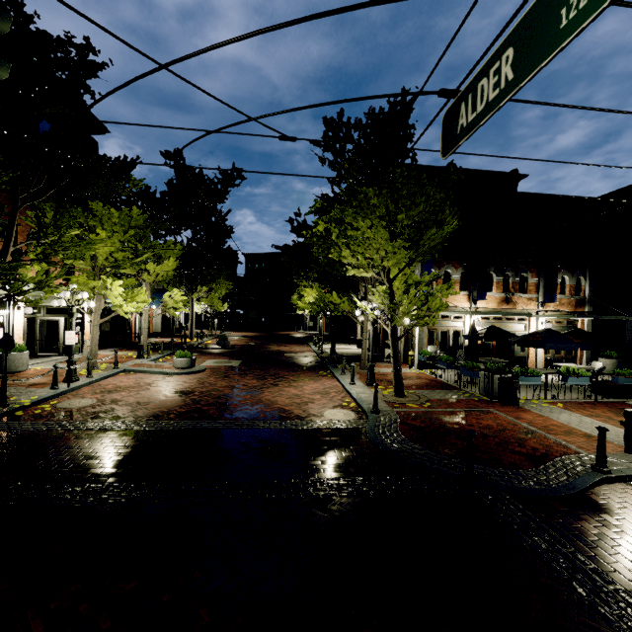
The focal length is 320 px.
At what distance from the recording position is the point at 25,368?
1338cm

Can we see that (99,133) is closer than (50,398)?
No

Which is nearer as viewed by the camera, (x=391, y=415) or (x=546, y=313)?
(x=391, y=415)

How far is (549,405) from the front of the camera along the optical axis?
10711 mm

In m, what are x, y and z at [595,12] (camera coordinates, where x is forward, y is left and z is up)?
(1.61, -1.42, 1.54)

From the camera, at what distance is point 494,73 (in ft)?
7.85

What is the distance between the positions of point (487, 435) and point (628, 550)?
11.9 feet

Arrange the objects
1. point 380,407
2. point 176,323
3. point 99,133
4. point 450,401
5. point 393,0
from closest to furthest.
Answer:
point 393,0 → point 380,407 → point 450,401 → point 99,133 → point 176,323

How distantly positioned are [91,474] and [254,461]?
9.38 feet

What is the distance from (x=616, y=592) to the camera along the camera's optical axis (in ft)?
11.5

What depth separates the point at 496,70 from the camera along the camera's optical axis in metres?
2.37

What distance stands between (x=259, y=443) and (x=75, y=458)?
3.57 m

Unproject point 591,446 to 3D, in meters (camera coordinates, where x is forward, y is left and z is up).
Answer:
(7.32, -6.37, -3.03)

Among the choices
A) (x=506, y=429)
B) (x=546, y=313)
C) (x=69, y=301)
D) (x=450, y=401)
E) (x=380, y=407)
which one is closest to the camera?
(x=506, y=429)

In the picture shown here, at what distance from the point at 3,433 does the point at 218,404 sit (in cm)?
500

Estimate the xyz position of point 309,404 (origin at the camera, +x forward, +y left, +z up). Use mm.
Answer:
(10461, 212, -2926)

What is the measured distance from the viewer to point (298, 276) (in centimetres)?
2117

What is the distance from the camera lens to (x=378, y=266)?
413 inches

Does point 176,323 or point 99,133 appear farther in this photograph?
point 176,323

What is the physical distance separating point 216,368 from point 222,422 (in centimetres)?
831

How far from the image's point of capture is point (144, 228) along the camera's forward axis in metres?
15.3

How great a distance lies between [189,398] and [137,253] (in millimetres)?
9156

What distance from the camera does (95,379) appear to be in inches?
492
